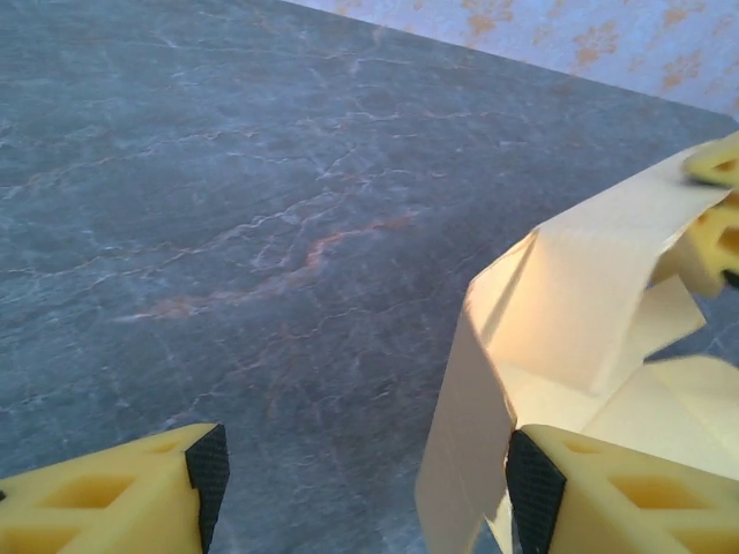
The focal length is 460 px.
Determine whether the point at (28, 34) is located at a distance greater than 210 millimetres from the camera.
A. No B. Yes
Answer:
B. Yes
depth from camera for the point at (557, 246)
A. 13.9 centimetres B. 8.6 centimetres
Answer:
A. 13.9 centimetres
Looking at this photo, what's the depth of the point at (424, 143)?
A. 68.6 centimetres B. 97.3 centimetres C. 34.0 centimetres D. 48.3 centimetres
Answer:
C. 34.0 centimetres
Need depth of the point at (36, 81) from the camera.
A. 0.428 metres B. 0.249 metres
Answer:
B. 0.249 metres
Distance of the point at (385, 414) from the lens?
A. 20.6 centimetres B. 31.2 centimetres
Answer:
A. 20.6 centimetres
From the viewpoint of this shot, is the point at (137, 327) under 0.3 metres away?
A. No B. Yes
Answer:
B. Yes
